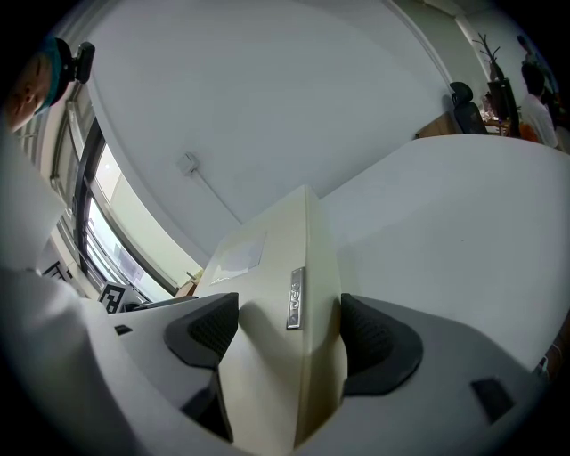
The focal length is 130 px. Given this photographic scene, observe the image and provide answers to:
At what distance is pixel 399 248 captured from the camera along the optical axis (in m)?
0.156

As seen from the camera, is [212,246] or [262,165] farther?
[212,246]

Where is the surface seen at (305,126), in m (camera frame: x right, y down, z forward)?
(0.080, -0.414, 0.477)

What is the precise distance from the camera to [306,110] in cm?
45.1

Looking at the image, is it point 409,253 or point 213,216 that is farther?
point 213,216

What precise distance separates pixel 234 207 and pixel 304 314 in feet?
1.959

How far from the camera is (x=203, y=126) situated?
0.443 meters

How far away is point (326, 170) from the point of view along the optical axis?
0.548m

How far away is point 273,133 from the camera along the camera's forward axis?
0.482 m

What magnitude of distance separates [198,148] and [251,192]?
0.318 meters

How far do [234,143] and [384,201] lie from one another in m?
0.568

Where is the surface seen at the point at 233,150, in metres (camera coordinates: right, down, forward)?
(-0.220, -0.323, 0.497)

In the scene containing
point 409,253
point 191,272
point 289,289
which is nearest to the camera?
point 289,289

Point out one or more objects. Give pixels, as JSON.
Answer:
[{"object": "folder", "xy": [272, 259]}]

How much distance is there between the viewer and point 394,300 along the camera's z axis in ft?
0.380

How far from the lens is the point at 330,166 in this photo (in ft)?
1.780

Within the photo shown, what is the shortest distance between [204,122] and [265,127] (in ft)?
0.898

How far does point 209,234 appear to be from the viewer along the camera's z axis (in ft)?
2.078
